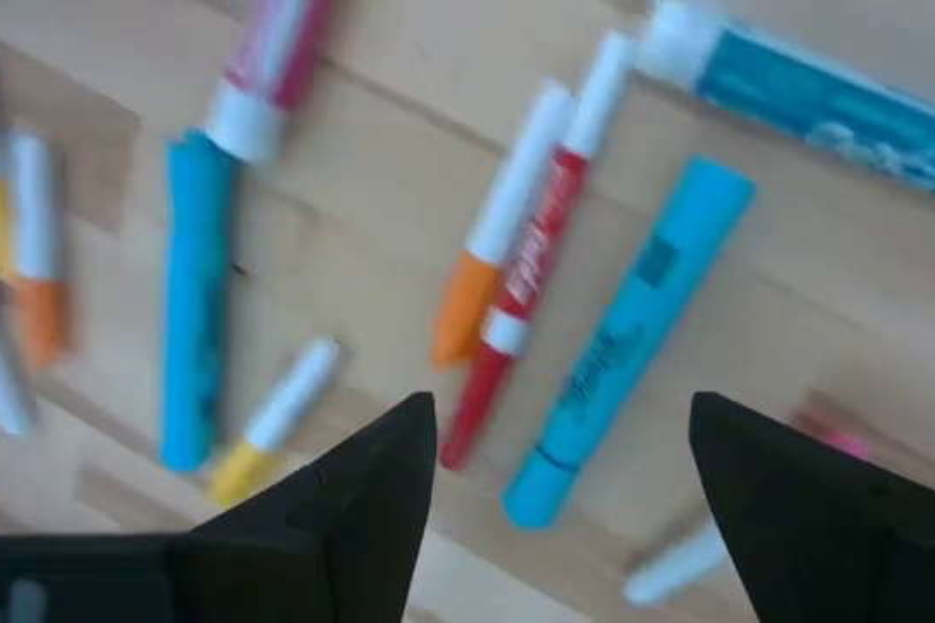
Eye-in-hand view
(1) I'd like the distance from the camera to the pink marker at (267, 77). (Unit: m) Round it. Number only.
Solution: 0.15
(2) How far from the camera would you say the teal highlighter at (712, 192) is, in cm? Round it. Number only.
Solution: 13
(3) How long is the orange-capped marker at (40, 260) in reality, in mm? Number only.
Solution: 91
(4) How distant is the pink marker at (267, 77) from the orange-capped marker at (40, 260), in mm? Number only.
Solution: 125
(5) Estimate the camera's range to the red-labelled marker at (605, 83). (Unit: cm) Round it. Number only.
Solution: 14
